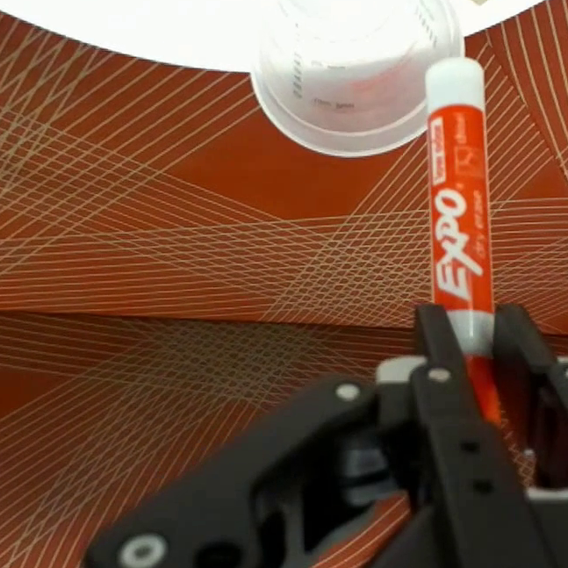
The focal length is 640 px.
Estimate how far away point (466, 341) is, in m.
0.165
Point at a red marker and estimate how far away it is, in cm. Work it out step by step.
Position in the image: (454, 78)
Edges: (432, 242), (489, 239)
Size in the image = sqrt((489 - 432)^2 + (242 - 239)^2) = 57 px
Real size ≈ 1.5 cm
Depth = focal length * real size / size in the image = 640 * 1.5 / 57 = 16.8 cm
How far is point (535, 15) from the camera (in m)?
0.674
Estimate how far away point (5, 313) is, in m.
0.881
